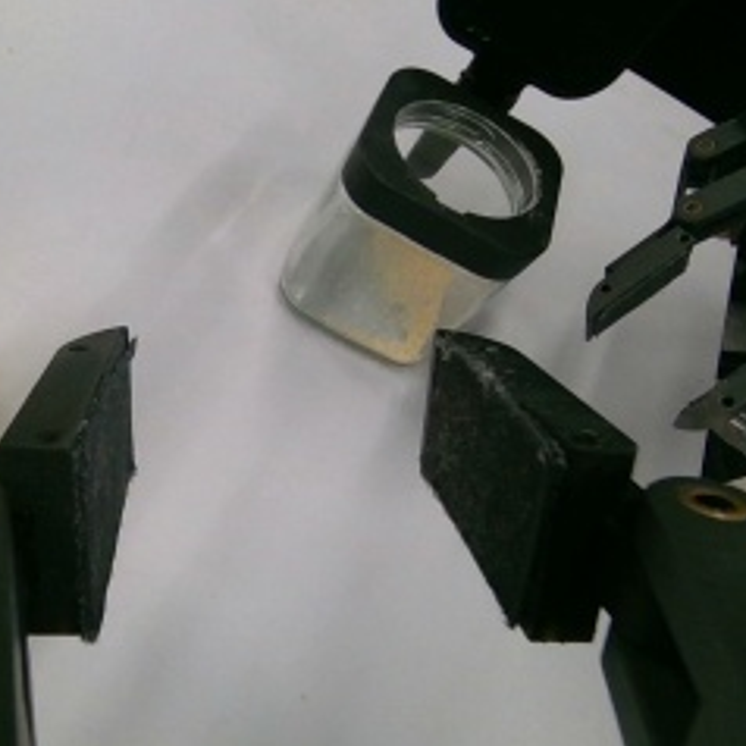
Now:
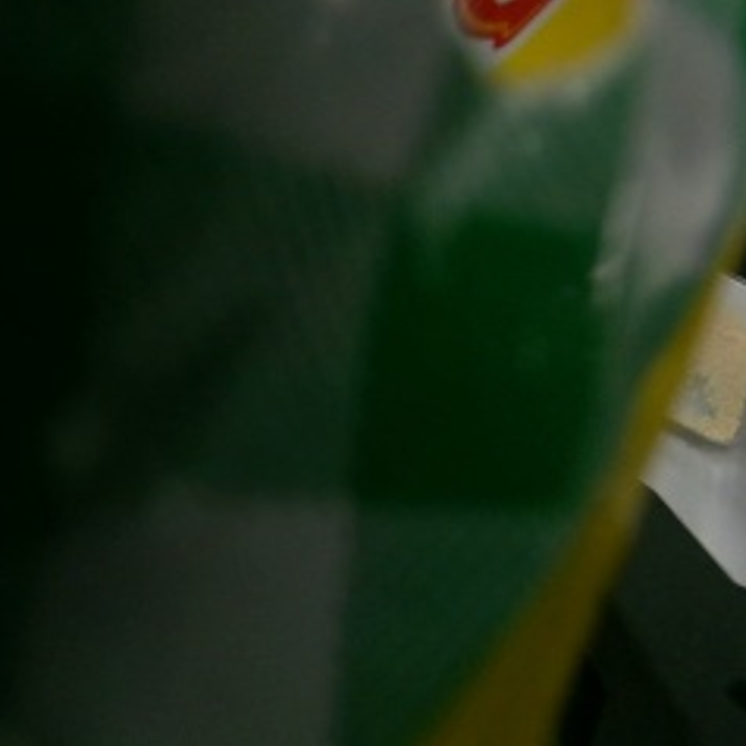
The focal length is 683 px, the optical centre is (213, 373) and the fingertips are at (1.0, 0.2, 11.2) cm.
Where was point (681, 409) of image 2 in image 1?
[376, 335]
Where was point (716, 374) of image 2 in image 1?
[412, 302]
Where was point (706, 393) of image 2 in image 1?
[402, 319]
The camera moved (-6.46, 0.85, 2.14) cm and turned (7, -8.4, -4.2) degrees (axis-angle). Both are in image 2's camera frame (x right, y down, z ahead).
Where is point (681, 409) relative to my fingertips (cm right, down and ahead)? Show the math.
Same point in image 1: (376, 335)
Lens distortion: small
Corrected for the turn = (376, 335) rotated by (-7, 8.4, 4.2) degrees = (486, 435)
Parallax in x = 486 - 681 = -195 px
Pixels from centre = 486 - 213 = 273 px
Depth = (focal length * move right - pixels from centre * move ahead) / parallax = (683 * (-6.46) - 273 * 2.14) / (-195) = (-4412.18 - 584.22) / (-195) = -4996.4 / (-195) = 25.6 cm
Right of the camera ~ 17.8 cm
Down from the camera ~ 1.4 cm
From the fingertips = (right, down, depth) - fingertips = (17.8, 1.4, 25.6) - (1.0, 0.2, 11.2) = (16.8, 1.2, 14.4) cm
If I closed now, would that point be between the fingertips? no
